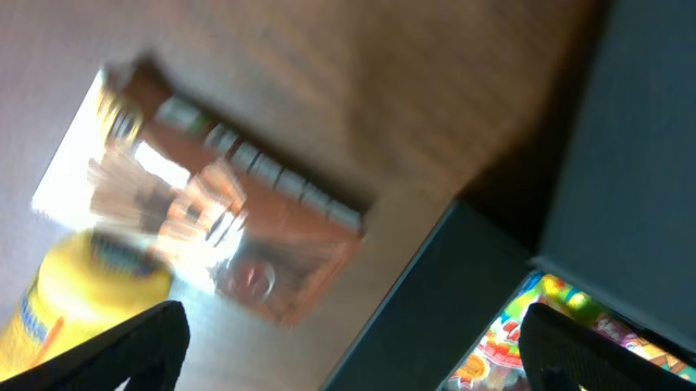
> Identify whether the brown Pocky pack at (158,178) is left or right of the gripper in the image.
The brown Pocky pack? left.
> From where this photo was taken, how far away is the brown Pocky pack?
About 160 mm.
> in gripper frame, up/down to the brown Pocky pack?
9 mm up in the tool frame.
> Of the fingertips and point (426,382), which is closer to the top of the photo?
The fingertips are nearer the top of the photo than point (426,382).
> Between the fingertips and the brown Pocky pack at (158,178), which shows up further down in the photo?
In the photo, the fingertips appear further down.
